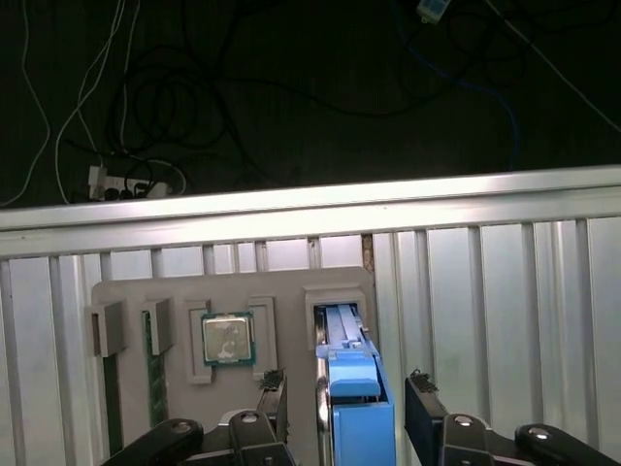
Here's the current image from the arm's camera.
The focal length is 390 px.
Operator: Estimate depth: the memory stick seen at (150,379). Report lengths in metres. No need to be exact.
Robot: 0.26 metres.
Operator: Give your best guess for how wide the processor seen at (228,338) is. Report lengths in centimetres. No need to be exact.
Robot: 4 centimetres.
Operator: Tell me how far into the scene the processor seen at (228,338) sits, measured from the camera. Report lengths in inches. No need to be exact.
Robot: 11 inches.
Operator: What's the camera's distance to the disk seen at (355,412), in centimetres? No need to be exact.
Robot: 13 centimetres.
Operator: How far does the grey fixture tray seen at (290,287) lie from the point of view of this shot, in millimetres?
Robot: 279 millimetres.
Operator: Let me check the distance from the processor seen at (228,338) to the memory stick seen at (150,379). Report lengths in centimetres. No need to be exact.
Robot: 6 centimetres.
